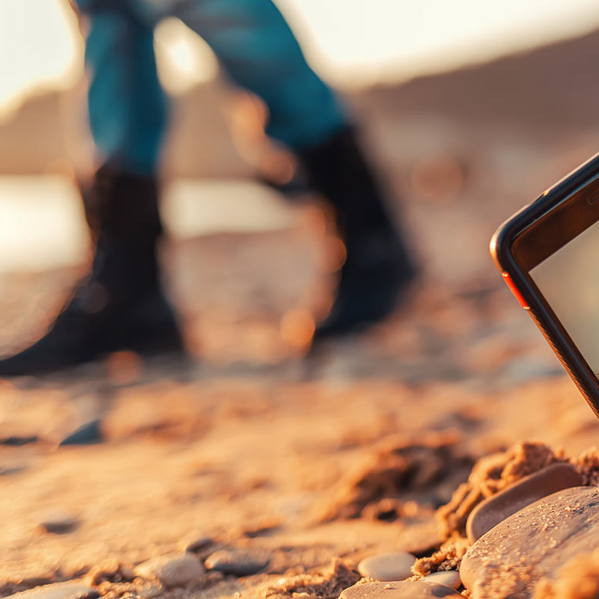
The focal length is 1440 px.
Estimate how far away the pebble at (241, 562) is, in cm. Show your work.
Edge pixels: (203, 562), (270, 560)
Real size ≈ 2.4 cm
Size in the image = √((270 - 203)² + (562 - 560)²) = 67 px
Distance = focal length × real size / size in the image = 1440 × 2.4 / 67 = 51.6 cm
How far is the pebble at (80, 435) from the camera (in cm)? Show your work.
Edge pixels: (59, 443), (103, 435)
Real size ≈ 2.3 cm
Size in the image = √((103 - 59)² + (443 - 435)²) = 45 px
Distance = focal length × real size / size in the image = 1440 × 2.3 / 45 = 73.6 cm
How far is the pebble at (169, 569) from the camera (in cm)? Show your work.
Edge pixels: (135, 575), (199, 559)
Real size ≈ 2.3 cm
Size in the image = √((199 - 135)² + (575 - 559)²) = 66 px
Distance = focal length × real size / size in the image = 1440 × 2.3 / 66 = 50.2 cm
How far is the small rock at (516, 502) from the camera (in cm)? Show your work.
Edge pixels: (465, 528), (575, 469)
Real size ≈ 4.3 cm
Size in the image = √((575 - 465)² + (528 - 469)²) = 125 px
Distance = focal length × real size / size in the image = 1440 × 4.3 / 125 = 49.5 cm
